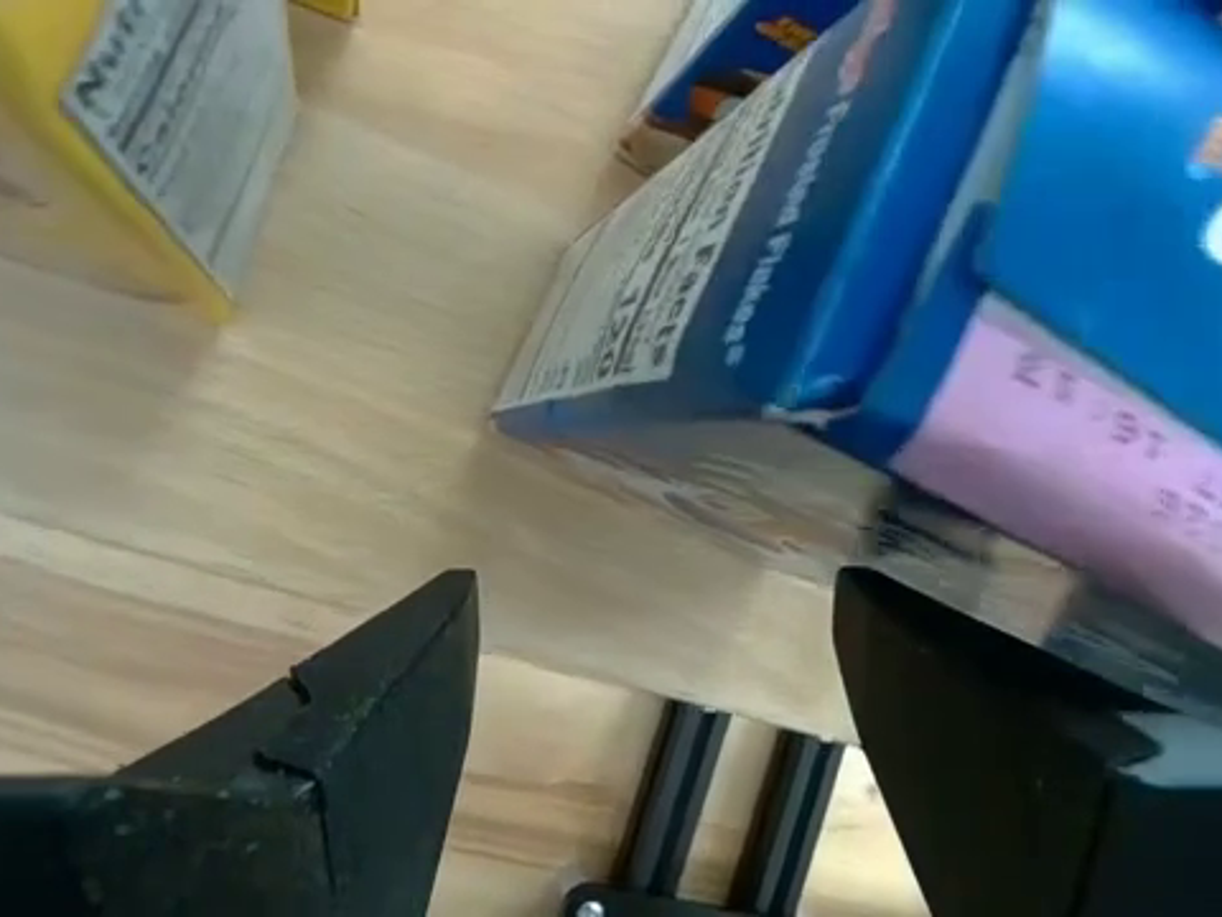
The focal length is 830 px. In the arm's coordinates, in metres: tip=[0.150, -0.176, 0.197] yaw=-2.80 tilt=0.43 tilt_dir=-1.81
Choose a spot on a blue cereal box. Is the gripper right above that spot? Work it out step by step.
Blue cereal box: pixel (739, 36)
Where the gripper would land: (563, 548)
Offset right in the image ~ 0.014 m
Offset up in the image ~ 0.081 m
Image right, in the arm's axes = (cos(yaw), sin(yaw)) = (cos(-2.80), sin(-2.80)) = (-0.942, -0.335)
Image up, in the arm's axes = (-sin(yaw), cos(yaw)) = (0.335, -0.942)
Move = offset right * image right + offset up * image up = 0.014 * (-0.942, -0.335) + 0.081 * (0.335, -0.942) = (0.014, -0.081) m
Target = tip + move = (0.150, -0.176) + (0.014, -0.081) = (0.164, -0.257) m
Length of the move = sqrt(0.014**2 + (-0.081)**2) = 0.082 m
Lined up (within 0.02 m)? 0.082 >= 0.02, so no
